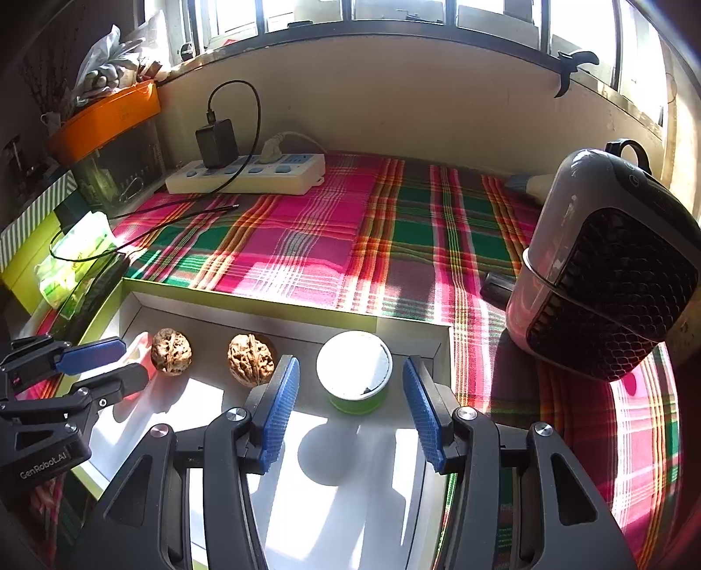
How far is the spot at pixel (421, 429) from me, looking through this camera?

Approx. 0.087 m

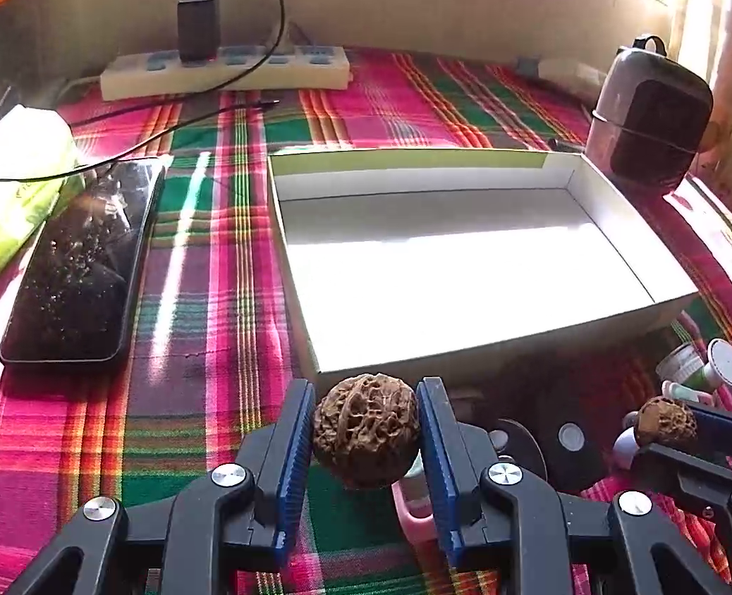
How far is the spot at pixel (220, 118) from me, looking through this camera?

Approx. 0.336 m

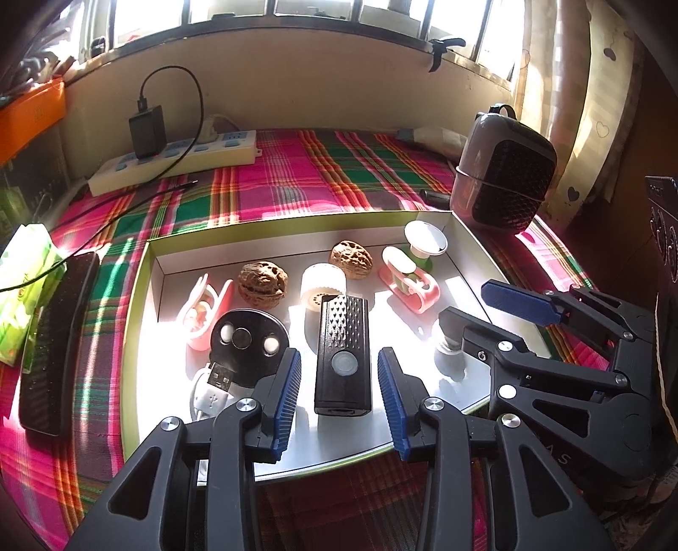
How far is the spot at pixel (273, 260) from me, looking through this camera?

Approx. 0.187 m

